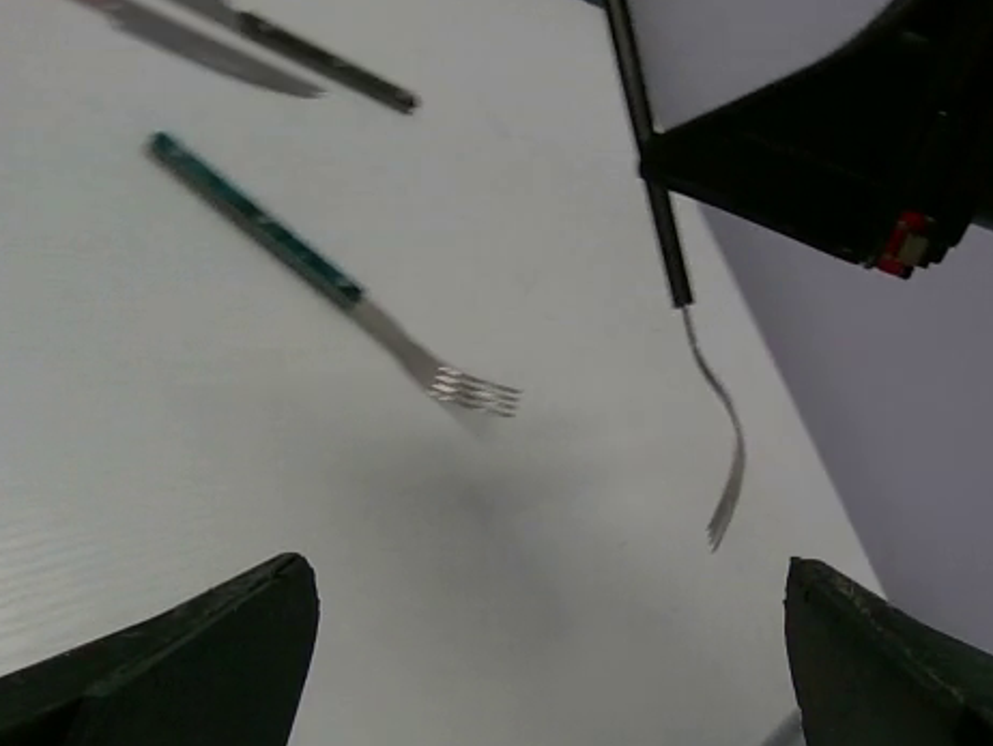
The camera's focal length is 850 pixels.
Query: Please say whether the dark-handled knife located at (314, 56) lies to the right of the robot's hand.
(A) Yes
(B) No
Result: (B) No
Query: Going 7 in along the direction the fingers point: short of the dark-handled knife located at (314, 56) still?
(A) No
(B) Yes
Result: (B) Yes
